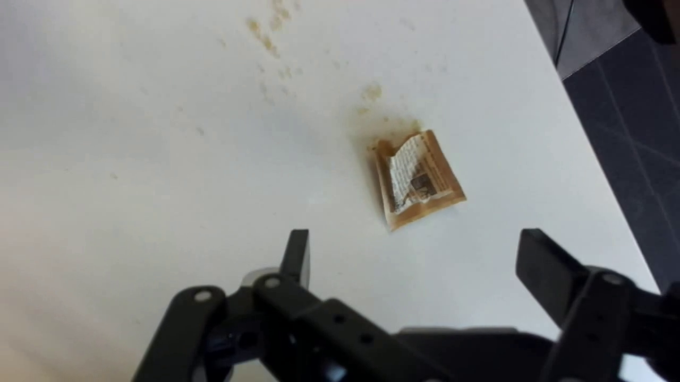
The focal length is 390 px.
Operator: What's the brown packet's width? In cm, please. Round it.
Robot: The estimated width of the brown packet is 4 cm.
